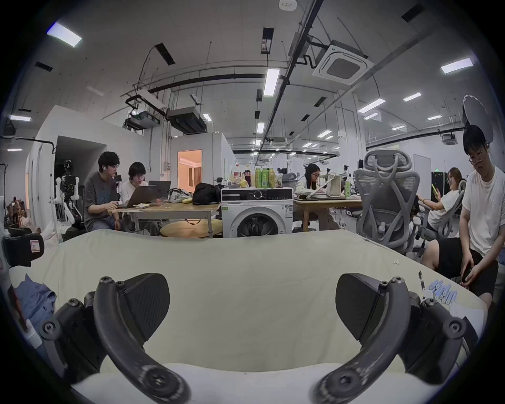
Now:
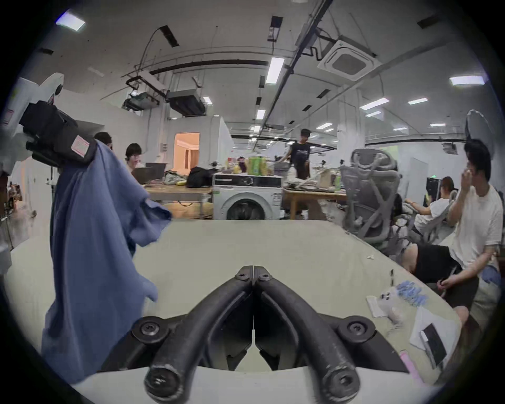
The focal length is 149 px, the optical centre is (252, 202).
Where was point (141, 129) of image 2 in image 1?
[143, 149]
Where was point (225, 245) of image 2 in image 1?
[242, 266]
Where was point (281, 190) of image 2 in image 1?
[293, 201]
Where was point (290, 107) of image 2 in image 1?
[288, 118]
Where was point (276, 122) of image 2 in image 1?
[277, 134]
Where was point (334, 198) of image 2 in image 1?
[344, 205]
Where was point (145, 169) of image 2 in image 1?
[149, 187]
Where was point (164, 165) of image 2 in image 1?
[168, 183]
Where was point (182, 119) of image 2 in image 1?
[183, 137]
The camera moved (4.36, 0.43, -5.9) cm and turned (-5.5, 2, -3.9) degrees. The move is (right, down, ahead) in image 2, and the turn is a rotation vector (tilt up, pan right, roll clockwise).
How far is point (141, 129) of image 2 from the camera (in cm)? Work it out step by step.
In image 1: (143, 149)
Lens distortion: too large to triangulate
Depth by eye ≈ 443.2 cm
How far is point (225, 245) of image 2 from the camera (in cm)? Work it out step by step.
In image 1: (242, 266)
Lens distortion: small
Corrected for the turn = (242, 266) rotated by (5.5, -2, 3.9) degrees = (233, 249)
Shift in x = 233 - 225 = 8 px, too small to triangulate
Depth by eye ≈ 62.2 cm
